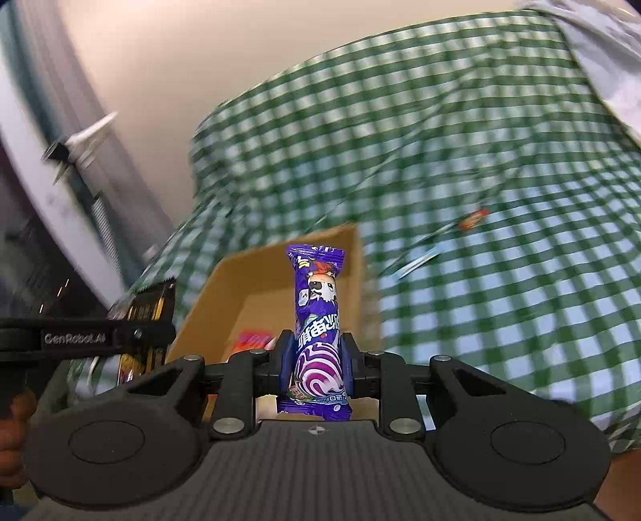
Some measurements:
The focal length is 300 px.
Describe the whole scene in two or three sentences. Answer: A black gripper holds a purple snack packet upright in front of an open cardboard box. Behind it is a surface covered with a green and white checked cloth, with a pen-like item lying on it. A second black device and part of a hand are visible at the left edge.
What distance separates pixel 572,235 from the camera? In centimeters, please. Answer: 40.0 centimeters.
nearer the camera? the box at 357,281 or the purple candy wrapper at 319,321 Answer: The purple candy wrapper.
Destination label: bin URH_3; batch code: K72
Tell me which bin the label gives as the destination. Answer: Bin URH_3
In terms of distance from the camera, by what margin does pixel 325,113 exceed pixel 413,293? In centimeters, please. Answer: 19.8 centimeters.
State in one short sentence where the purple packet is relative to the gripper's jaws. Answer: The purple packet is between the gripper's jaws.
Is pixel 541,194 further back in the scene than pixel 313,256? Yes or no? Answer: Yes.
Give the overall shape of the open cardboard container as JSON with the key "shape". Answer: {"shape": "rectangular"}
